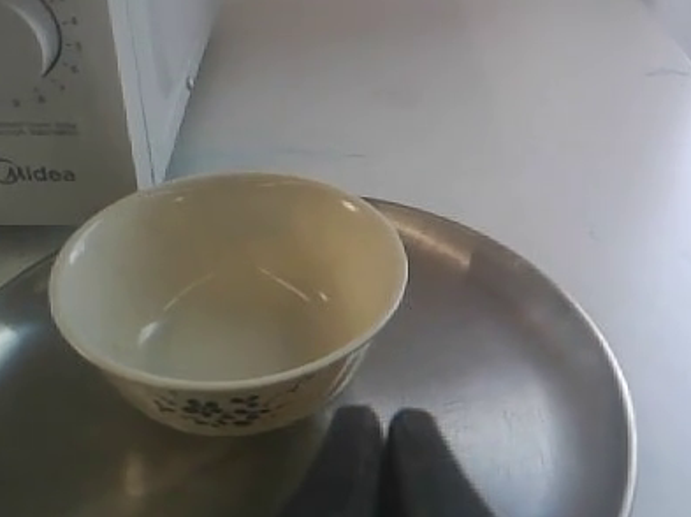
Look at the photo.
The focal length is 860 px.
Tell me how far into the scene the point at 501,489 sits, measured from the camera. approximately 308 mm
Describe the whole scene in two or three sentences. A cream bowl with a dark floral pattern on its outside sits on a round metal tray. Behind it on the left is part of a white Midea appliance with a dial, and the surface around it is pale. The dark tips of a gripper show at the bottom edge.
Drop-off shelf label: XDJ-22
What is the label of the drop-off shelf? The drop-off shelf label is XDJ-22.
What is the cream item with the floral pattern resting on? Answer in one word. Tray
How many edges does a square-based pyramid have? Eight edges
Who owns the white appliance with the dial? I can't tell from the photo who owns it.
